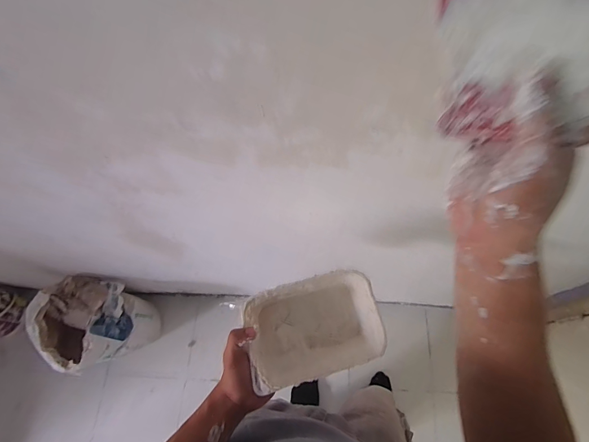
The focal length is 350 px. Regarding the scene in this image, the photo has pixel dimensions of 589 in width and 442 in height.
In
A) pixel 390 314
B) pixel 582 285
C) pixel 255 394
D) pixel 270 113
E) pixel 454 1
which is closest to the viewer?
pixel 454 1

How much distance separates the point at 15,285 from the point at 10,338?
0.649ft

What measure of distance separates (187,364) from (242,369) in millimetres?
1011

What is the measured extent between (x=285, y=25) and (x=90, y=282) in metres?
1.127

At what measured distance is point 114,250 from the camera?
3.274 ft

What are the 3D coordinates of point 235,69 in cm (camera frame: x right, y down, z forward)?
(-5.4, -14.1, 32.9)

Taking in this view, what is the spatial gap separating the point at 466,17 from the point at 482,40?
19 mm

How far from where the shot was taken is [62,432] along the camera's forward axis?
4.299ft

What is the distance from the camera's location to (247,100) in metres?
0.369

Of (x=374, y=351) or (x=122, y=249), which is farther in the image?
(x=122, y=249)

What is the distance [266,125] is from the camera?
1.331 ft

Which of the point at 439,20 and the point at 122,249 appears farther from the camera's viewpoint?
the point at 122,249

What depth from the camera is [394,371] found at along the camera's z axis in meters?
1.289

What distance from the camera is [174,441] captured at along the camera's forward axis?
0.445 m

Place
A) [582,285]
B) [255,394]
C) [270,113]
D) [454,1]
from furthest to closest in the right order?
[582,285] → [255,394] → [270,113] → [454,1]

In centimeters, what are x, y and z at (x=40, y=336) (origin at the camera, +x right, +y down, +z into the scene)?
(-70.0, 31.7, 100.7)

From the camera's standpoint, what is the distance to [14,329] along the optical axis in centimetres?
137.8

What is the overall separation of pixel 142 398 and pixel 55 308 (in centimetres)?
47.9

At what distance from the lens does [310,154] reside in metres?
0.457

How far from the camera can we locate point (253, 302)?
481 mm

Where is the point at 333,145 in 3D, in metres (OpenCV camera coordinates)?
(0.048, -0.094, 0.437)

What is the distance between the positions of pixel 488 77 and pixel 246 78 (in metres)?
0.209

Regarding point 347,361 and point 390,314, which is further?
point 390,314
